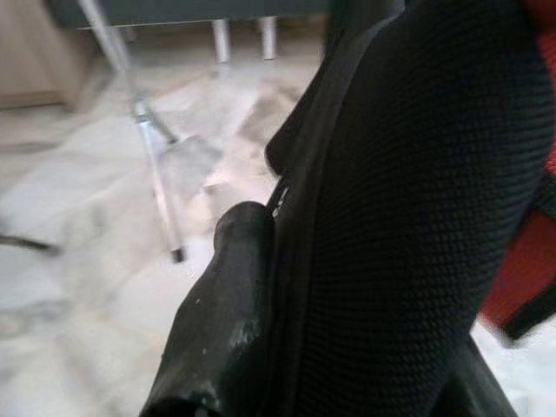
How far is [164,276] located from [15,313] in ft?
1.123

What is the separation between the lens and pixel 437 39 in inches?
2.55

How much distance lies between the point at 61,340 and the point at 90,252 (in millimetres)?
205

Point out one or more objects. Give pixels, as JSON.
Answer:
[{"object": "garment", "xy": [417, 217]}, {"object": "hanger", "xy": [525, 287]}]

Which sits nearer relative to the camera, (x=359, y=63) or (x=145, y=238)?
(x=359, y=63)

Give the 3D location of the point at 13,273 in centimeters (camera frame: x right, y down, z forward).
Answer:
(-64.0, 15.2, 83.8)

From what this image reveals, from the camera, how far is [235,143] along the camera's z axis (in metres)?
1.100

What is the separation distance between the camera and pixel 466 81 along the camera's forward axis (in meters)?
0.062

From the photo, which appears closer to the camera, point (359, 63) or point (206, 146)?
point (359, 63)

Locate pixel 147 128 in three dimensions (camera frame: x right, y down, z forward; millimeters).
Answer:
(-284, -176, 752)

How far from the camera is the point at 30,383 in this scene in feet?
2.409

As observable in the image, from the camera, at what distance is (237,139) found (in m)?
1.111

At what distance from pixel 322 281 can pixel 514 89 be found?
48 millimetres

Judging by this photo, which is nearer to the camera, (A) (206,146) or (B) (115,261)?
(B) (115,261)

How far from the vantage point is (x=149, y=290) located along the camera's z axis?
31.90 inches

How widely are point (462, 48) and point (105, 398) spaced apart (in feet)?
2.815

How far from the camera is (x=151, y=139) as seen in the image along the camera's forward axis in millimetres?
758

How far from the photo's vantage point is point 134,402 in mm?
700
